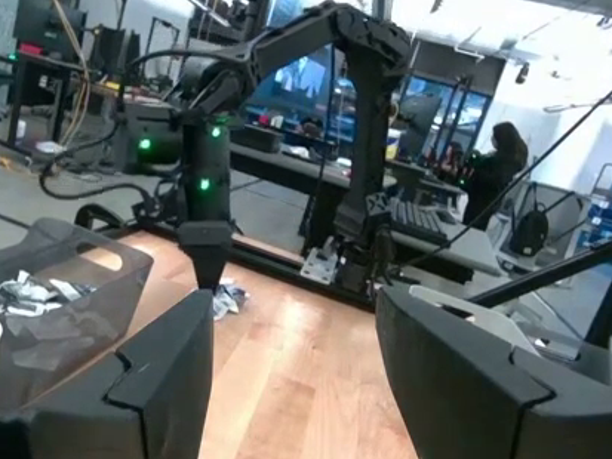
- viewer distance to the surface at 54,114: 426.6 centimeters
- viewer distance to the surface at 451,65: 493.2 centimeters
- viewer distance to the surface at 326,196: 112.8 centimeters
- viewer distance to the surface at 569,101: 492.8 centimeters
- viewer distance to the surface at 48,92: 389.7 centimeters
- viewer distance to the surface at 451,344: 7.9 centimeters
